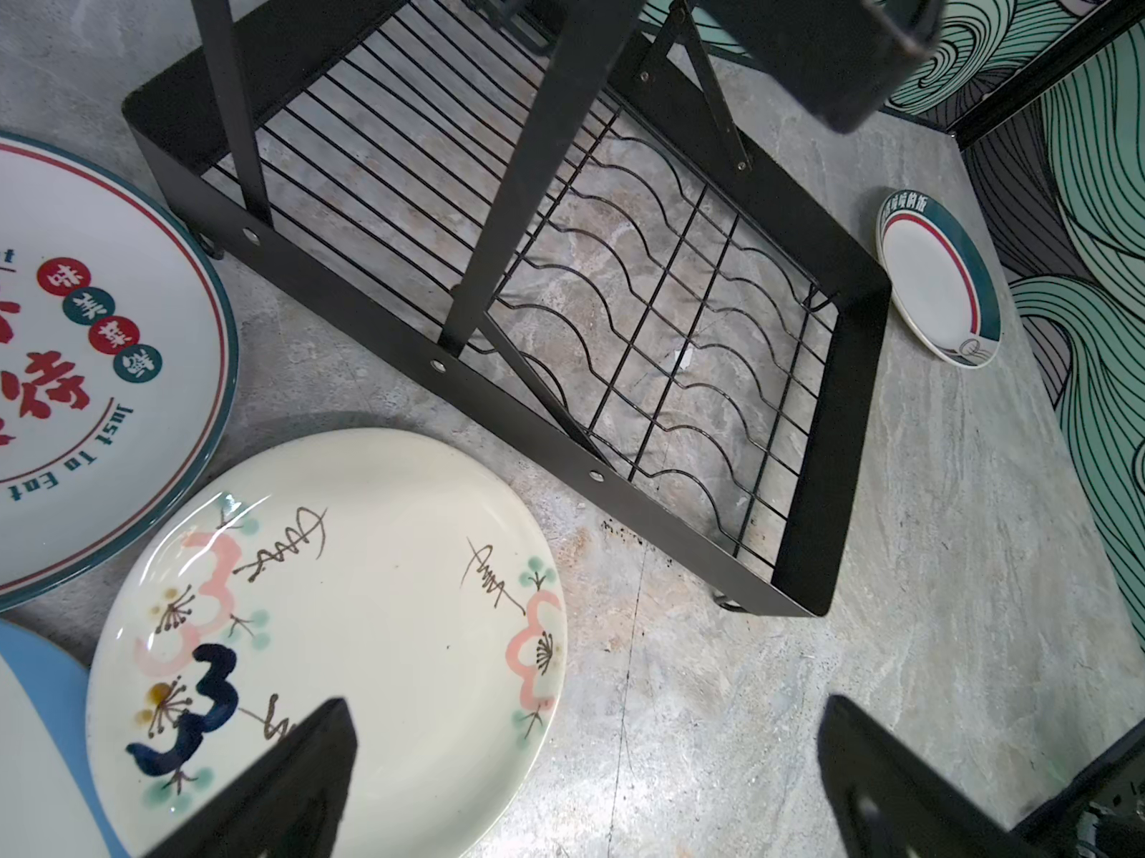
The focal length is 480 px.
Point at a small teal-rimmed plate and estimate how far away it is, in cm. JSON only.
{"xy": [932, 260], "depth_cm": 55.6}
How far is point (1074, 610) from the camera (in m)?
0.512
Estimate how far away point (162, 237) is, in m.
0.234
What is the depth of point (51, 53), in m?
0.250
